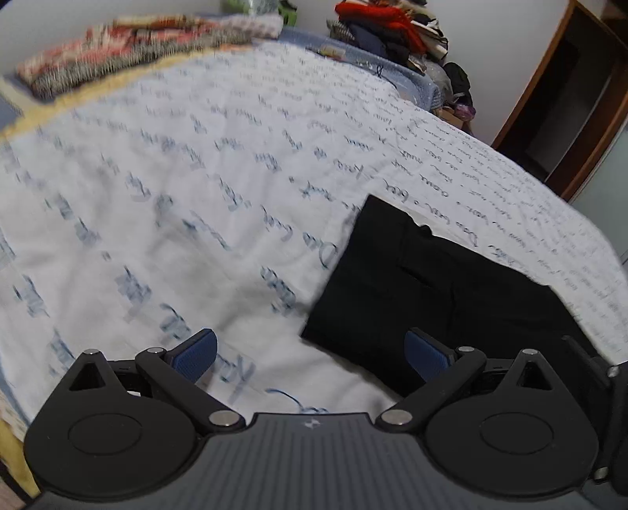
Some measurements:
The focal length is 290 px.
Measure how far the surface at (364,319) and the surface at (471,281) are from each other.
131 millimetres.
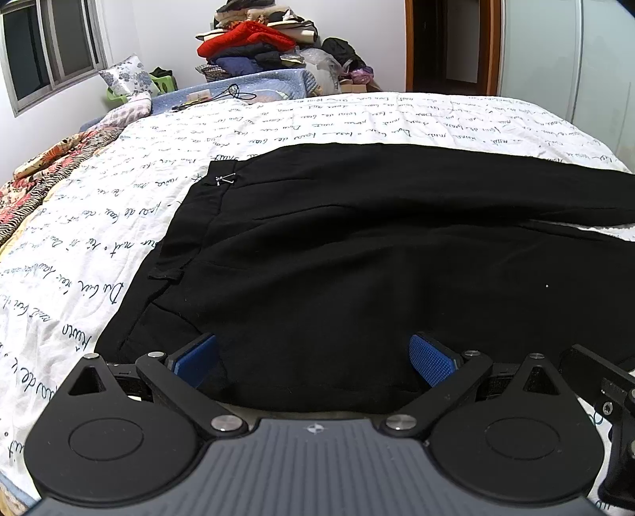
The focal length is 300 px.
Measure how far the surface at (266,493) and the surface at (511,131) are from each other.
671 millimetres.
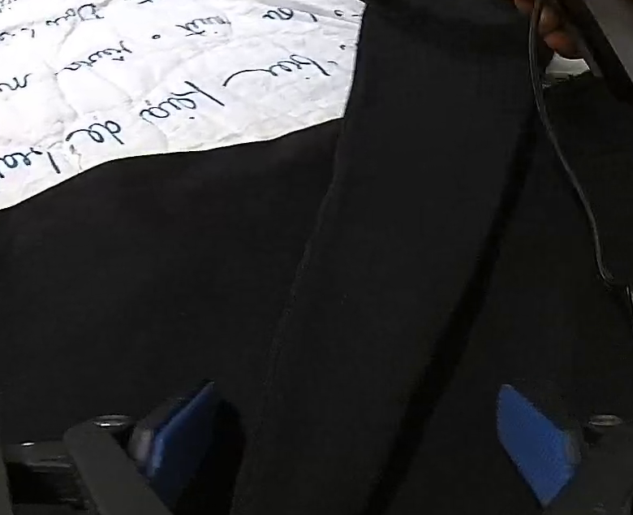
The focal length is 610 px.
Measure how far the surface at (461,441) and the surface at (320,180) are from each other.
108 millimetres.
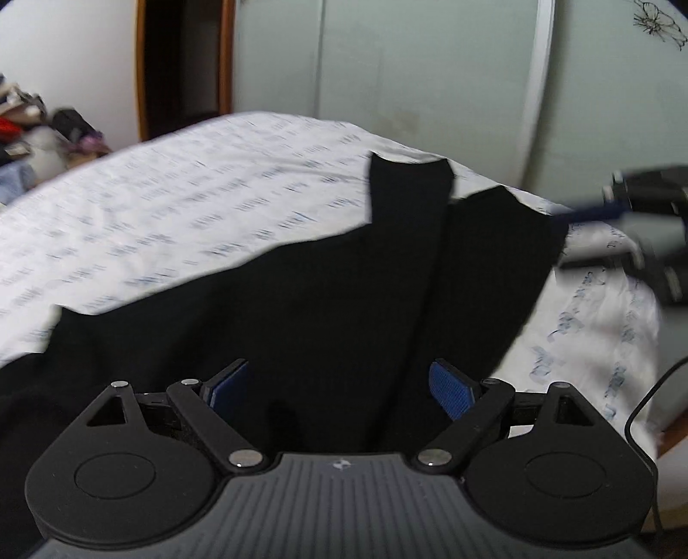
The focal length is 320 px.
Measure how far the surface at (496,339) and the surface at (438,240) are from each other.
124 millimetres.
